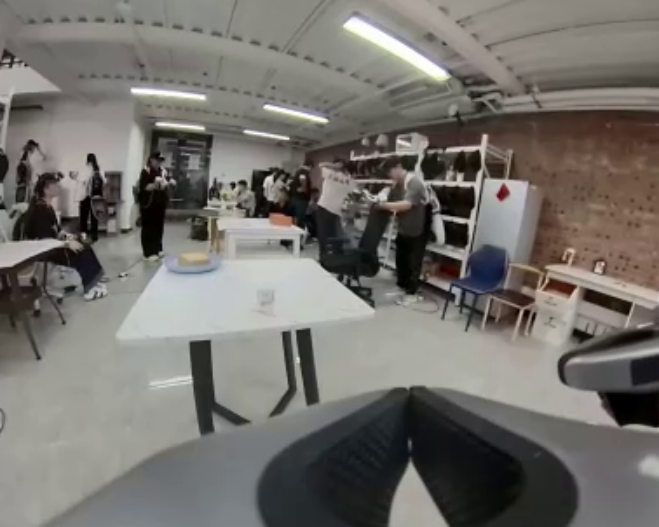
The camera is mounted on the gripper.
<question>Depth of the point at [208, 194] from the viewer in m?</question>
<answer>About 5.76 m</answer>
<question>Find the depth of the point at [459, 306]. [m]</question>
<answer>About 2.67 m</answer>
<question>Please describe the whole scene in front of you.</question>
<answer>I'm in a large indoor room with bright ceiling lights, where several people are standing or sitting around. A white table with dark legs stands in front of my gripper, with a plate and a small clear item on top. Shelves, a pale cabinet and some chairs are off to the right.</answer>
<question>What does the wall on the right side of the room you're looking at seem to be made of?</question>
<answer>It seems to be made of reddish-brown brick.</answer>
<question>What depth would a depth sensor at the camera report for the container @ [264, 299] in m?</question>
<answer>About 0.76 m</answer>
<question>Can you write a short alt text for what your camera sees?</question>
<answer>A robot gripper faces a white table in a busy indoor workspace with people standing and sitting in the background.</answer>
